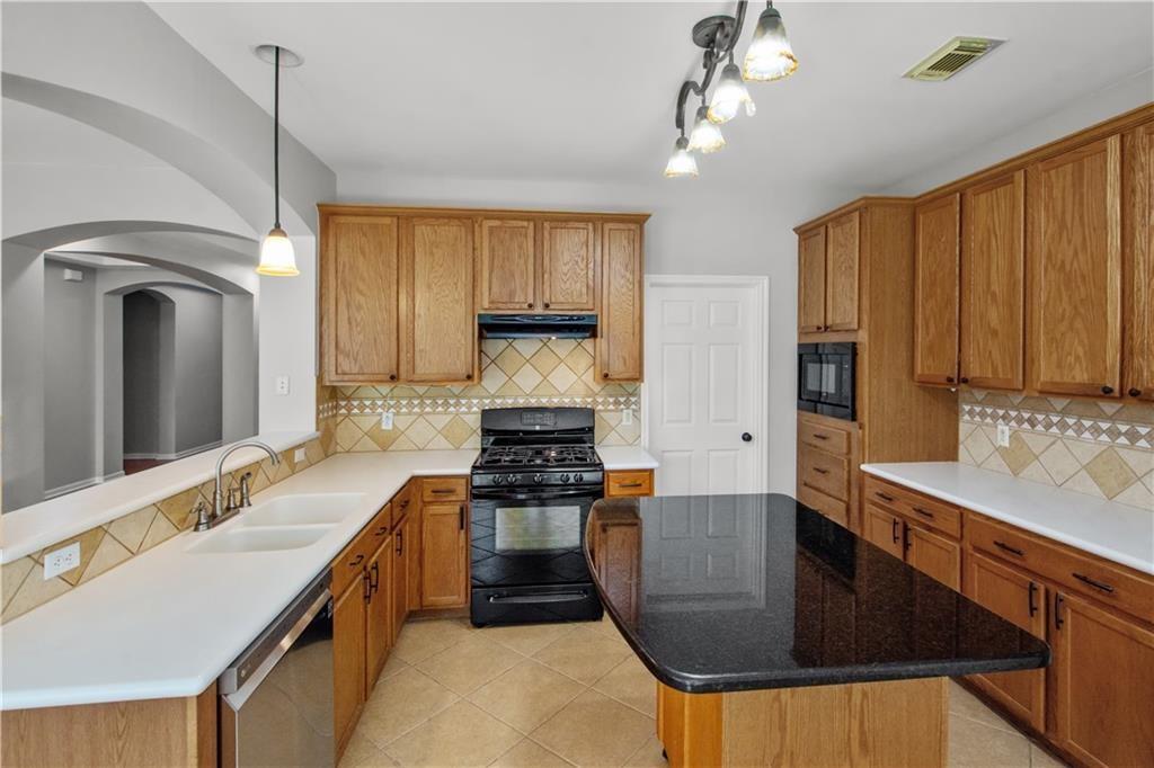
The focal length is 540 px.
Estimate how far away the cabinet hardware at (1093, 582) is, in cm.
187.1
